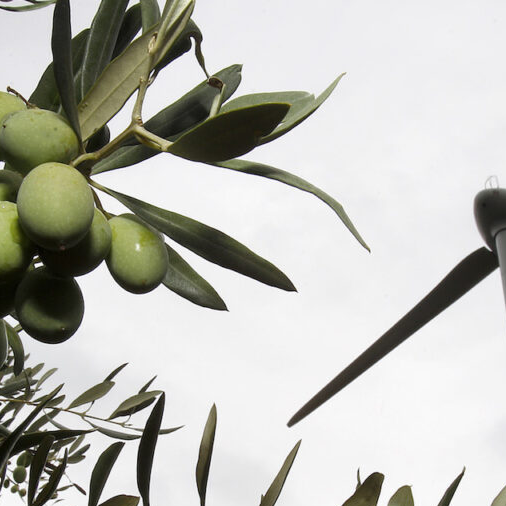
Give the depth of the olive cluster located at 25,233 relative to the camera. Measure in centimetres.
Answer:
22.2
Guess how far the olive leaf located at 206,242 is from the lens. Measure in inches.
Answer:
9.7
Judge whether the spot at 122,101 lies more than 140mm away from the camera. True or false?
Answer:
true
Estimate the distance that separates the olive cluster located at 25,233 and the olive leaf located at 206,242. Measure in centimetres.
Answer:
4.6
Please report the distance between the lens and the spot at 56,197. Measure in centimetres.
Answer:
20.7
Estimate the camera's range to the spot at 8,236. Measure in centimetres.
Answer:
22.1
